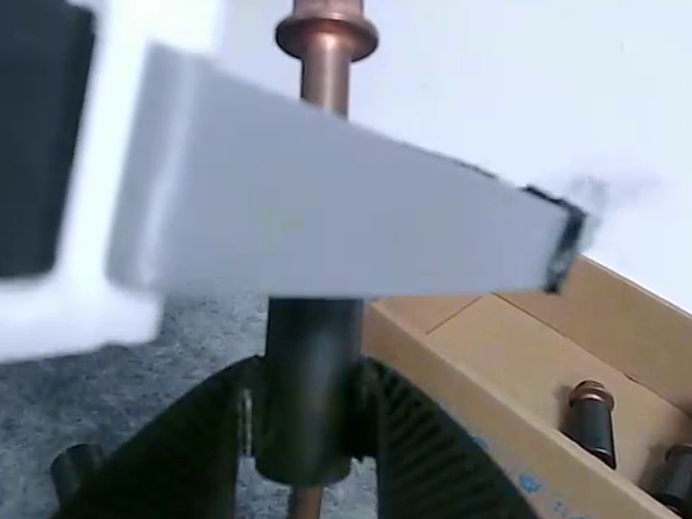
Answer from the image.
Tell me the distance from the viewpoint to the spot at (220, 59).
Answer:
I'd estimate 582 mm.
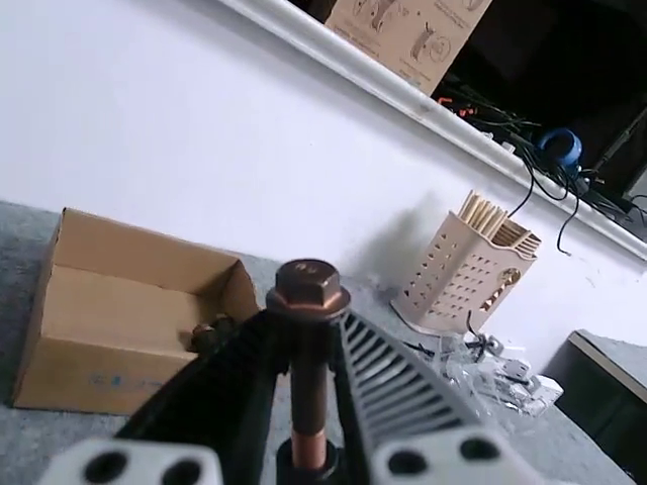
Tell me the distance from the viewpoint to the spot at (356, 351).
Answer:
I'd estimate 103 mm.
